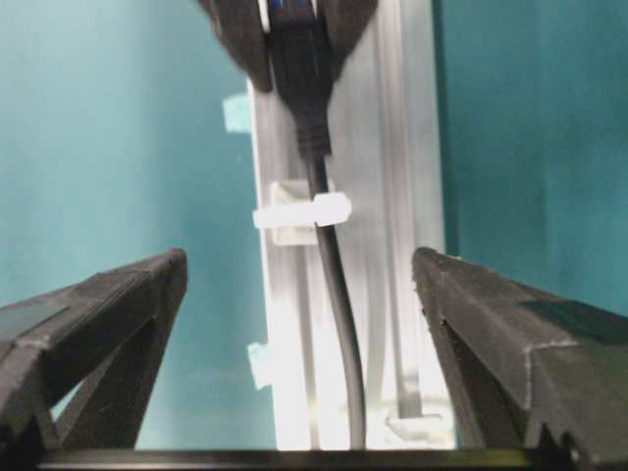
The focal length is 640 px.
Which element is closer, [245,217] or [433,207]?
[433,207]

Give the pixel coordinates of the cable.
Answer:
(339, 324)

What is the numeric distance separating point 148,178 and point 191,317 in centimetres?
5.4

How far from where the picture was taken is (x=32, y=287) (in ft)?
0.78

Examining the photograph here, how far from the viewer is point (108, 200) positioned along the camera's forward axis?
23.4 cm

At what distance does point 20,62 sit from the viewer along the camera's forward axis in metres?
0.23

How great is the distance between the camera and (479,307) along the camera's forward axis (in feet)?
0.34

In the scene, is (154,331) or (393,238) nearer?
(154,331)

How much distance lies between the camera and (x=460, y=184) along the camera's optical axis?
0.23 meters

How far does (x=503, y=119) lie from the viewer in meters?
0.23

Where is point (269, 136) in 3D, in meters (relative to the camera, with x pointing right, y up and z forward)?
(-0.013, 0.035, 0.207)

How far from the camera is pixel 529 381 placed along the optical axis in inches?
3.37

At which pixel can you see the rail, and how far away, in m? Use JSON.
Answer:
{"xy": [392, 195], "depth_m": 0.210}

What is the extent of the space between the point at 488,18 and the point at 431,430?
5.75 inches

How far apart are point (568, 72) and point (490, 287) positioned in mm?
148

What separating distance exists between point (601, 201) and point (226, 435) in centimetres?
16.4

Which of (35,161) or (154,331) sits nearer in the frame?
(154,331)

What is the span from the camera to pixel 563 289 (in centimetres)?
23.6

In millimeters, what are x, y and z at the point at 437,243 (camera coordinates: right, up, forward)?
(42, 0, 211)

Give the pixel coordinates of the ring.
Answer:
(294, 212)
